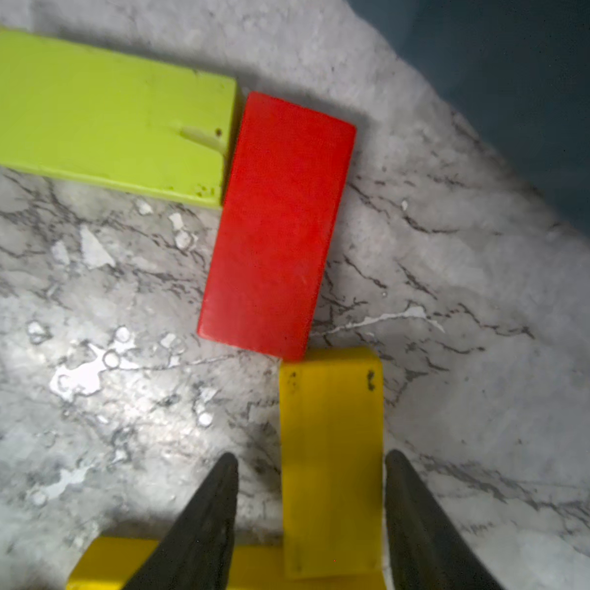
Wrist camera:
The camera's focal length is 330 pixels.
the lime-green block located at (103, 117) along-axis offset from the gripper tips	0.029 m.
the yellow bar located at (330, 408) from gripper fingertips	0.020 m.
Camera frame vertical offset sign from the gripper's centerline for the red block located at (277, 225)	Up.
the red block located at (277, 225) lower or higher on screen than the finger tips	Higher.
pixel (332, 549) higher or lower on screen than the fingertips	Lower.
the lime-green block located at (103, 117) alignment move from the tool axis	0.053 m left / 0.086 m up.
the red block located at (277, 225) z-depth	0.087 m.
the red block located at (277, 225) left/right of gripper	Left.
